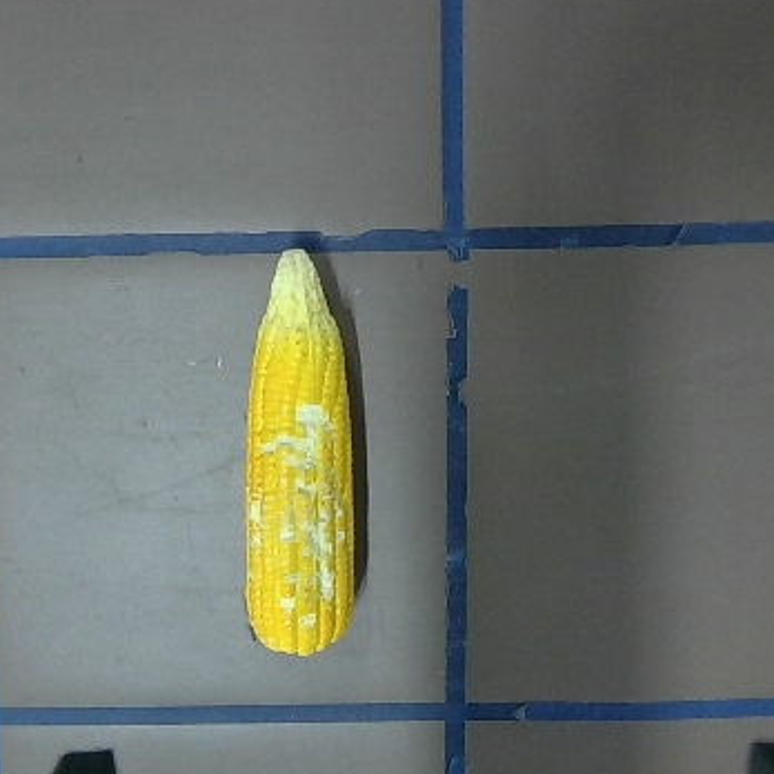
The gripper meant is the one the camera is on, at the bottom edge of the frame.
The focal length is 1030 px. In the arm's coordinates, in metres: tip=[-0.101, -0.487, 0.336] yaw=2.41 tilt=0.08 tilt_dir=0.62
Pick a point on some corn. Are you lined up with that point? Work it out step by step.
Corn: pixel (301, 432)
Going straight down, the gripper lands at: (381, 393)
Offset right in the image ~ -0.037 m
Offset up in the image ~ -0.010 m
Image right, in the arm's axes = (cos(yaw), sin(yaw)) = (cos(2.41), sin(2.41)) = (-0.744, 0.668)
Image up, in the arm's axes = (-sin(yaw), cos(yaw)) = (-0.668, -0.744)
Move = offset right * image right + offset up * image up = -0.037 * (-0.744, 0.668) + (-0.010) * (-0.668, -0.744) = (0.034, -0.017) m
New position = tip + move = (-0.101, -0.487) + (0.034, -0.017) = (-0.067, -0.504) m
Length of the move = sqrt(0.034**2 + (-0.017)**2) = 0.038 m
Lined up (within 0.02 m)? 0.038 >= 0.02, so no
